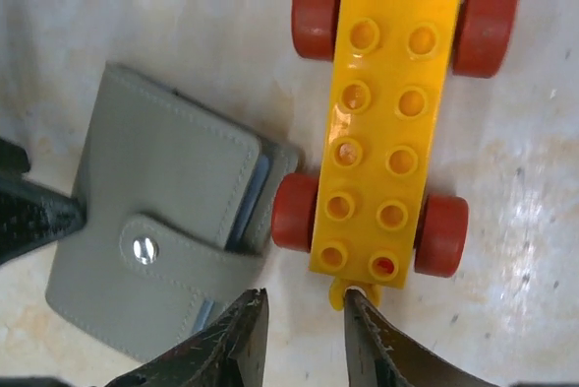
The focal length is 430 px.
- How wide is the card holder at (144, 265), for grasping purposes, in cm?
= 7.9
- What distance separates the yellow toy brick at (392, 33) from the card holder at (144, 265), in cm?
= 11.4
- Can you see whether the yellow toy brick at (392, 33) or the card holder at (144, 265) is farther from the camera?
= card holder
